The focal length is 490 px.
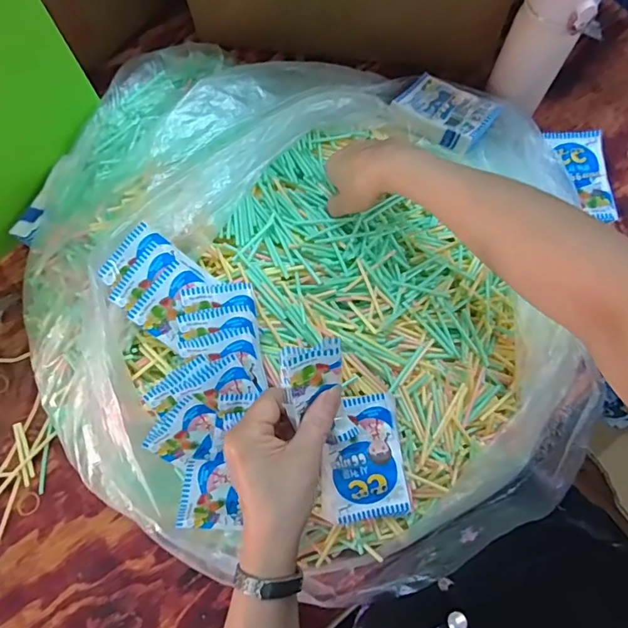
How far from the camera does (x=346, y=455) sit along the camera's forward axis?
0.445 m

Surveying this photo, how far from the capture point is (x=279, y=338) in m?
0.466

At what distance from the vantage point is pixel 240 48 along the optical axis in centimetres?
67.4

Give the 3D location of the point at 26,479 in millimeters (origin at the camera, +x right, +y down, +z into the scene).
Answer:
(-297, 171, 508)

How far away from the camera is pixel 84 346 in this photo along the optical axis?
1.410ft

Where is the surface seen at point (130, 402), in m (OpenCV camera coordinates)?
(-0.161, 0.078, 0.431)

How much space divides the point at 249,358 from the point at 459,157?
0.324 metres

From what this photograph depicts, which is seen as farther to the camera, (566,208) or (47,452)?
(47,452)

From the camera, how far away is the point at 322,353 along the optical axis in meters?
0.348

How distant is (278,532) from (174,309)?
209 millimetres

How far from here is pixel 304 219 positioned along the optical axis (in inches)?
20.21

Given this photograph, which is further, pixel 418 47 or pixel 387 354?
pixel 418 47

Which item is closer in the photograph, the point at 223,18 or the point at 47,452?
the point at 47,452

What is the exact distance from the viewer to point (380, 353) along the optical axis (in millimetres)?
471

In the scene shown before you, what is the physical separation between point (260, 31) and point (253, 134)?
0.885 ft

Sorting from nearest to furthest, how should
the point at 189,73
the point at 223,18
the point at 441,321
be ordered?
the point at 441,321, the point at 189,73, the point at 223,18

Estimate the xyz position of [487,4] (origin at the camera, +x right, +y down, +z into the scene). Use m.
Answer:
(0.203, -0.362, 0.575)

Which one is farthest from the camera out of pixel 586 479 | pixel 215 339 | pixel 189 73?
pixel 586 479

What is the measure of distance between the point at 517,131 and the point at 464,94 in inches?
3.24

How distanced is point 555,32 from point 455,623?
20.67 inches

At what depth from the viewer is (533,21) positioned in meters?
0.498

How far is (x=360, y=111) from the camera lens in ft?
1.729

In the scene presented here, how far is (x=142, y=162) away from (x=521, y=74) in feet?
1.390
